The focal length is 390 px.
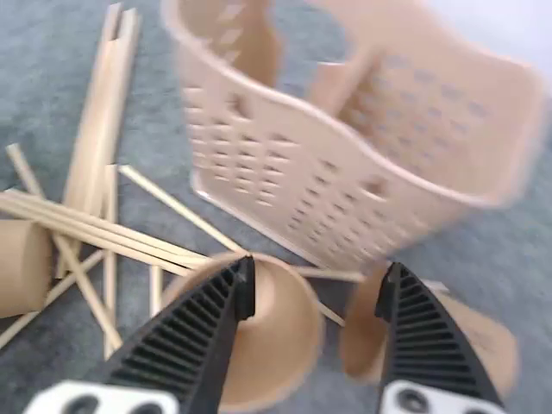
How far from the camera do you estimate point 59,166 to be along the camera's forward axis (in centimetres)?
28.4

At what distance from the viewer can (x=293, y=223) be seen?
0.811 feet

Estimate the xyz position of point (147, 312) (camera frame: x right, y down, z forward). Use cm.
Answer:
(-9.0, 6.9, 25.7)

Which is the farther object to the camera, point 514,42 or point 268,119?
point 514,42

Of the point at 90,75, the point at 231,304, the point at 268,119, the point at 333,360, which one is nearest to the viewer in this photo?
the point at 231,304

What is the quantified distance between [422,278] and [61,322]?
0.819 feet

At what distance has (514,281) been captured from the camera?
30.3 cm

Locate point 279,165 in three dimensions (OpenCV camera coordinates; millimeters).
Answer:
(-3, -20, 184)

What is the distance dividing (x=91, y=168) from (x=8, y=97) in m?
0.093

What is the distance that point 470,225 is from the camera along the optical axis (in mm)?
316

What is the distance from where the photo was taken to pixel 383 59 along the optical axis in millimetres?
197

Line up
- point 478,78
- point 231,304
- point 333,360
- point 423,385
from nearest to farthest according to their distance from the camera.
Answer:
point 423,385 → point 231,304 → point 478,78 → point 333,360

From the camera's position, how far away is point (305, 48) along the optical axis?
35.5 centimetres

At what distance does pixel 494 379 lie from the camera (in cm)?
21.8

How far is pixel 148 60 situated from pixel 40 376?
0.245 m

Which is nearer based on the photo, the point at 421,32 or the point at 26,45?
the point at 421,32

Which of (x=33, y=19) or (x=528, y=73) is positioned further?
(x=33, y=19)

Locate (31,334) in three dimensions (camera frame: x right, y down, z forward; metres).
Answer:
(-0.158, 0.079, 0.243)

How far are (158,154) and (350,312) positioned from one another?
0.184 metres

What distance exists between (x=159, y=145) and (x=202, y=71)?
166 millimetres

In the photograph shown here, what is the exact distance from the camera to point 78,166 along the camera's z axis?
11.05 inches

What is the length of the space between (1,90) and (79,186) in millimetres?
108

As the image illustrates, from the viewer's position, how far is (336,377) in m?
0.261
